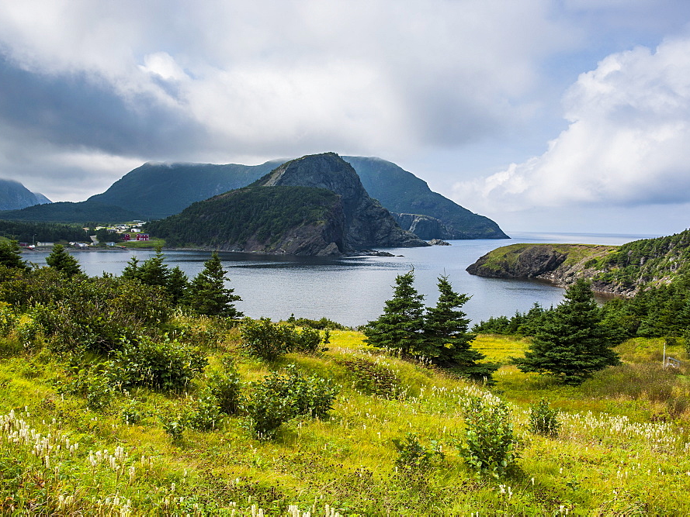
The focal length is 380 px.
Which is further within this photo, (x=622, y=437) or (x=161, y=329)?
(x=161, y=329)

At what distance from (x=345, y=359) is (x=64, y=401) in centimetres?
943

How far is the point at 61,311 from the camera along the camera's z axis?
11214 millimetres

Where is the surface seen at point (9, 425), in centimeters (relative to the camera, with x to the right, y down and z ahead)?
(-466, 233, 525)

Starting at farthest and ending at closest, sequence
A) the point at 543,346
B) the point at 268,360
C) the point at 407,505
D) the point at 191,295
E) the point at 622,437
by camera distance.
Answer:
1. the point at 191,295
2. the point at 543,346
3. the point at 268,360
4. the point at 622,437
5. the point at 407,505

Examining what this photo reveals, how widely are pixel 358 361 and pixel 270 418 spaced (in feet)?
25.5

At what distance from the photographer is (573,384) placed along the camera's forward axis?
20.3m

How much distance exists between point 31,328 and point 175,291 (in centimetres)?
2629

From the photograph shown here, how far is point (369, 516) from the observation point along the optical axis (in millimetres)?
4973

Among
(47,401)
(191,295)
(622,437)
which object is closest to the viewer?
(47,401)

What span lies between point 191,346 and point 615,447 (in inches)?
477

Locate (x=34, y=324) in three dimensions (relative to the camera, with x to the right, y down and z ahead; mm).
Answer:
(-8851, 1893, 10771)

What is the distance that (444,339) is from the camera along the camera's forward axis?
69.3 ft

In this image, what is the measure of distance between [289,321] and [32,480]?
41.6m

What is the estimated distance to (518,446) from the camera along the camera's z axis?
323 inches

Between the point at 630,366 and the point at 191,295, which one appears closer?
the point at 630,366

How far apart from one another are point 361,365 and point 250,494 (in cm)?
960

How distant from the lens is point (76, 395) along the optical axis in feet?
25.9

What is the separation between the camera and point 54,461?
476 centimetres

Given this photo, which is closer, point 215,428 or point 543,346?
point 215,428

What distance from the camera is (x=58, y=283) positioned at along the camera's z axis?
53.9 ft

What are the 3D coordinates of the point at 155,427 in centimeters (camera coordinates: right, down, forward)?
(-357, 319, 714)

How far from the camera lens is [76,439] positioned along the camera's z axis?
5.75 meters
